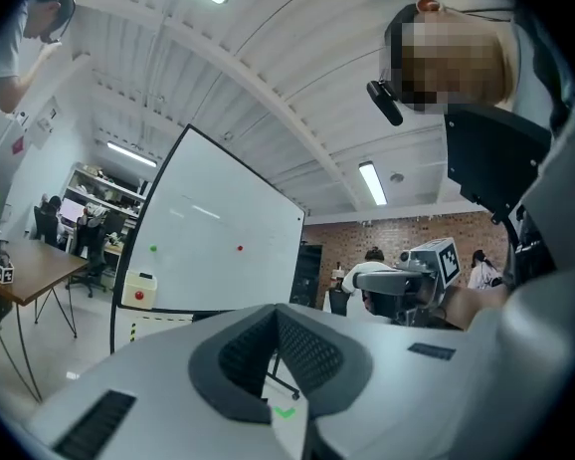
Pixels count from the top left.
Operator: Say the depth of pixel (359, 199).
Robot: 354.5 cm from the camera.
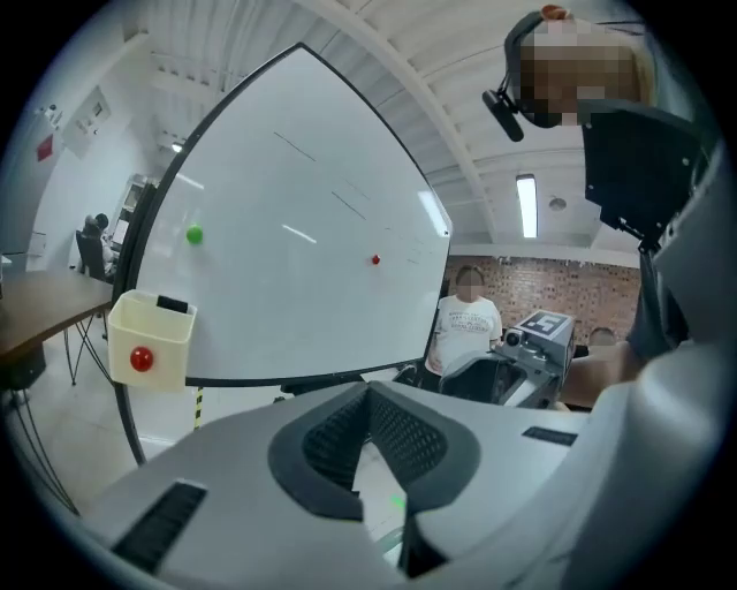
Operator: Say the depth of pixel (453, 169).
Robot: 194.9 cm from the camera.
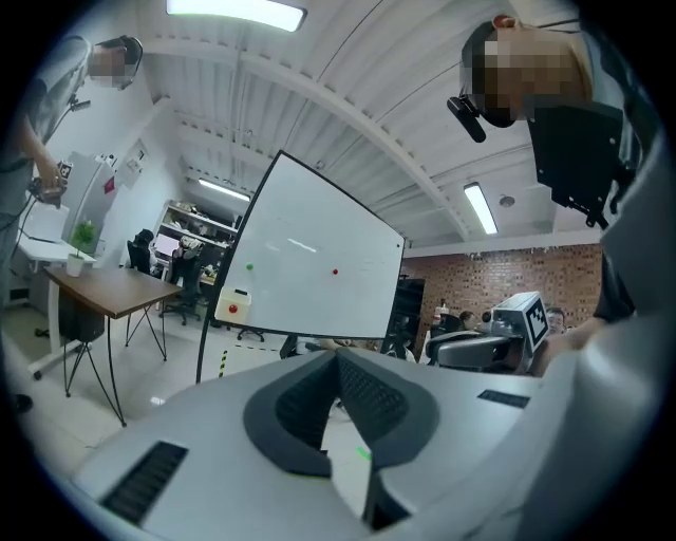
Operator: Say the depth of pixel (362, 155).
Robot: 203.6 cm from the camera.
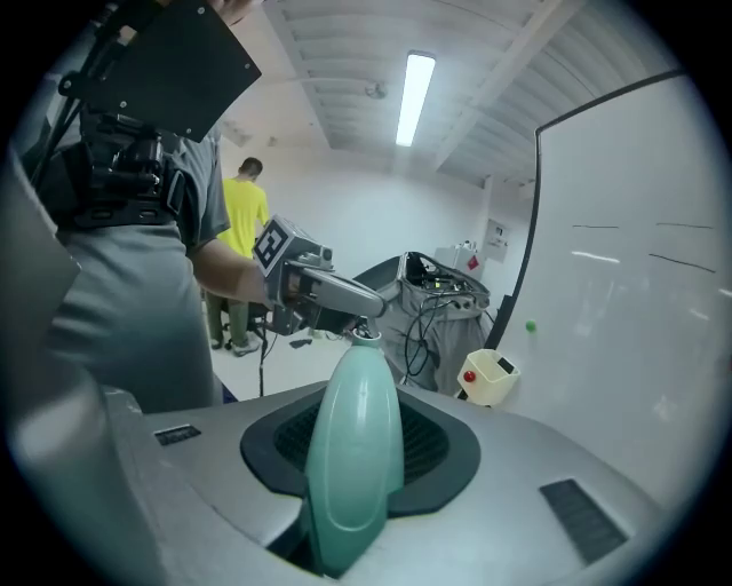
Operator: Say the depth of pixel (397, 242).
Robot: 272.3 cm from the camera.
